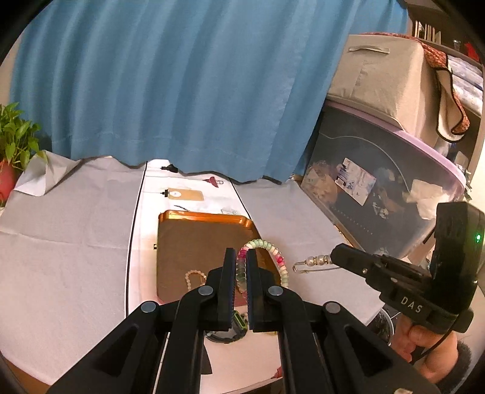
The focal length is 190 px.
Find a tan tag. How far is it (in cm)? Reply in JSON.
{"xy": [185, 195], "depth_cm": 55.6}
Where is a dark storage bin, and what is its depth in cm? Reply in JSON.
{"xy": [379, 185], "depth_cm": 47.9}
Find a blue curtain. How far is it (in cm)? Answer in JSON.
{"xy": [182, 91], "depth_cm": 50.0}
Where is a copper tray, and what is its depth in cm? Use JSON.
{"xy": [200, 239], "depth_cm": 42.9}
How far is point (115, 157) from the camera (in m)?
0.56
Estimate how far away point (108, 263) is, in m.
0.29
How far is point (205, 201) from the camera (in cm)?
56.2
